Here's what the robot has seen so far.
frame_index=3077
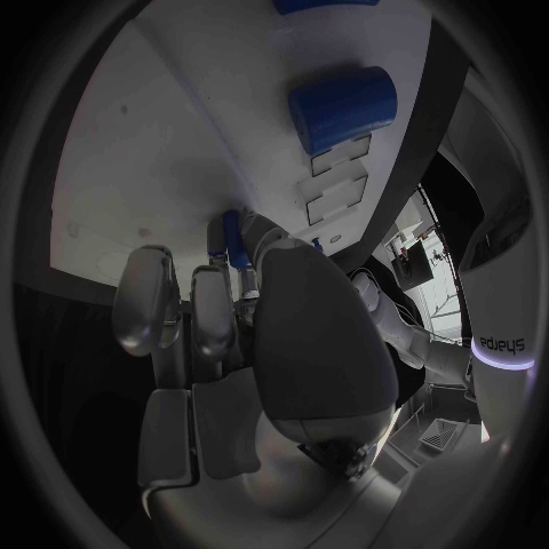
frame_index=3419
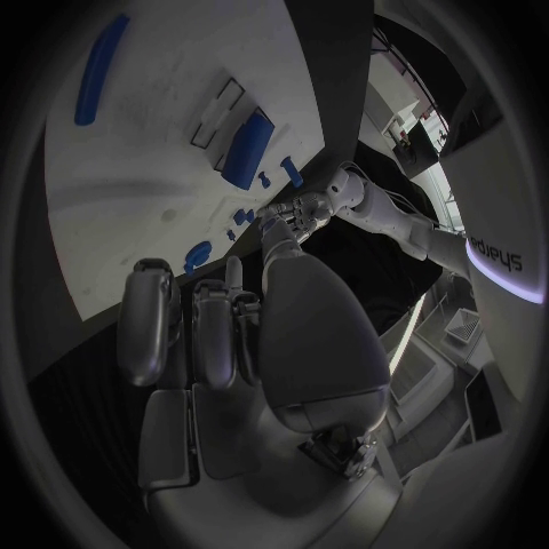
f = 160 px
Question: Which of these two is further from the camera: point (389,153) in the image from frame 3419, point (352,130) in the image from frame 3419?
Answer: Looks like point (389,153) in the image from frame 3419.

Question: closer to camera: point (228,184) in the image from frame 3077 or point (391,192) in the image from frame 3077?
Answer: Point (228,184) in the image from frame 3077 is closer.

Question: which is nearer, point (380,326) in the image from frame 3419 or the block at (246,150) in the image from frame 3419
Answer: The block at (246,150) in the image from frame 3419 is in front.

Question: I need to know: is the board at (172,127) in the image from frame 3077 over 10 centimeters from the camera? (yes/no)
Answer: no

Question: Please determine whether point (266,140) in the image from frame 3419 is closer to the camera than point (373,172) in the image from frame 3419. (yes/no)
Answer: yes

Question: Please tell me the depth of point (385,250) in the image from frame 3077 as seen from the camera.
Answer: Around 137.3 centimeters.

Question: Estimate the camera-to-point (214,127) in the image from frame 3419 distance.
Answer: 10.6 centimeters, roughly.

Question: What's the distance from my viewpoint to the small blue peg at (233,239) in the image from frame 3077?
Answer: Depth: 11.7 centimeters.

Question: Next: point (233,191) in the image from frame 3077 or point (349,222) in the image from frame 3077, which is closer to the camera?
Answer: The closer one is point (233,191) in the image from frame 3077.

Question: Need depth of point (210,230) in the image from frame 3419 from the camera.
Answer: The camera is 28.9 centimeters from point (210,230) in the image from frame 3419.

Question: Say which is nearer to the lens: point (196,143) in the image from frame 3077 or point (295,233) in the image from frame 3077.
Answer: point (196,143) in the image from frame 3077

